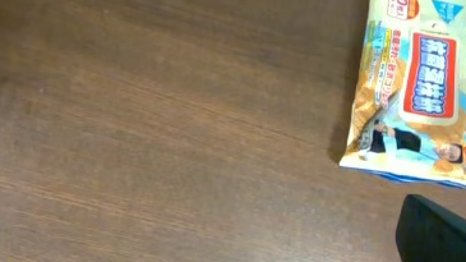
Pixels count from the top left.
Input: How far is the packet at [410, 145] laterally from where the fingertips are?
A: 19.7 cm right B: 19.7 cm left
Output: A
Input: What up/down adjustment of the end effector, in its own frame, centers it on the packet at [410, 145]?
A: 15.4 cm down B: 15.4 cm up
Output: A
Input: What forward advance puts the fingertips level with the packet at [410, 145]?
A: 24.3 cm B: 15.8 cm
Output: A
